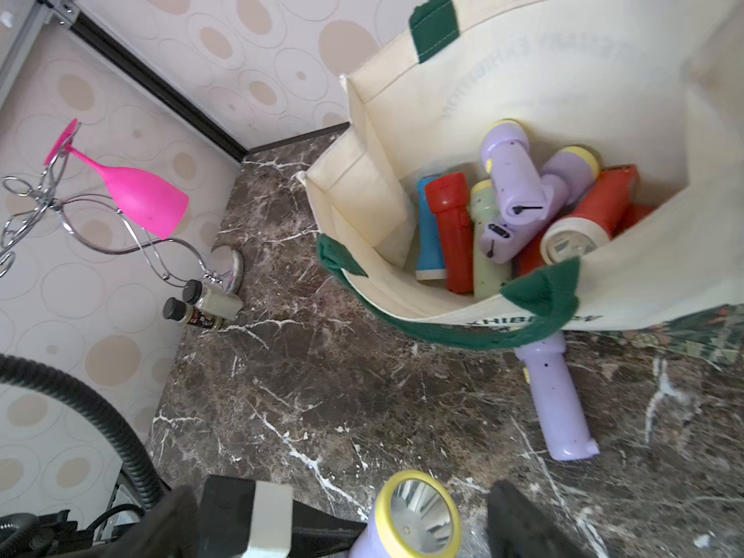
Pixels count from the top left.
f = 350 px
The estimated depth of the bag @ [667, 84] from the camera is 24 cm.
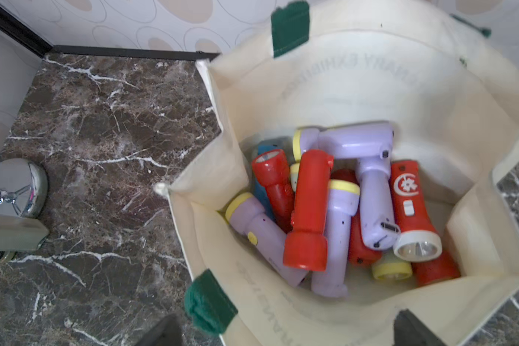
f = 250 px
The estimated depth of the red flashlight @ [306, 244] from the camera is 25 cm.
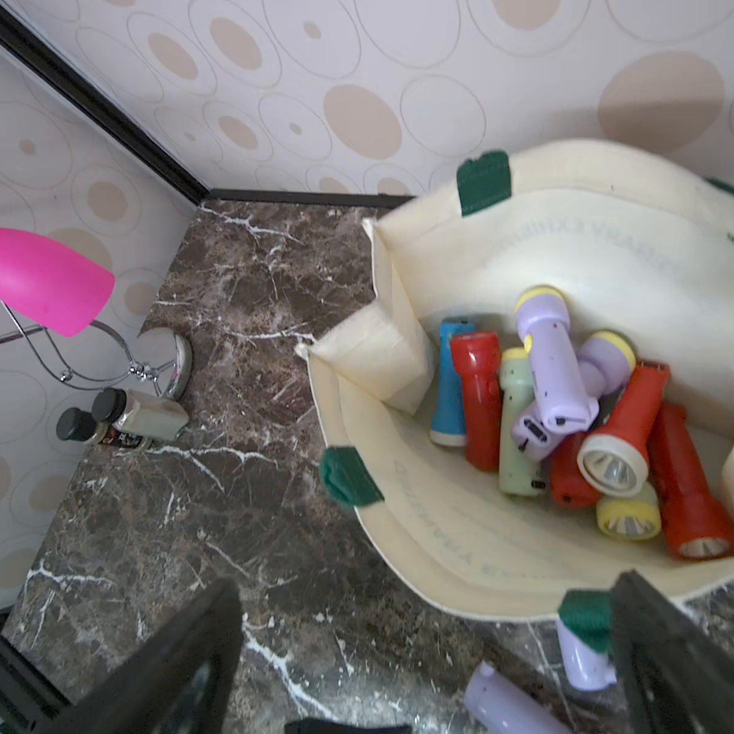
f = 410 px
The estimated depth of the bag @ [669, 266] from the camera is 27 cm.
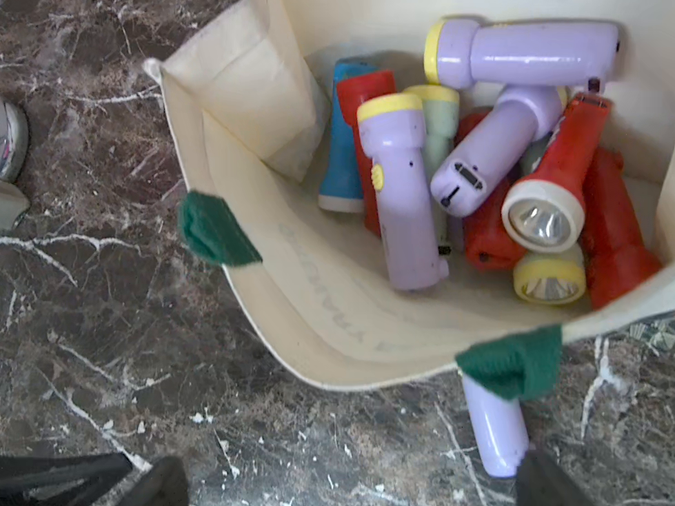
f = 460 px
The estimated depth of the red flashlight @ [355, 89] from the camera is 34 cm.
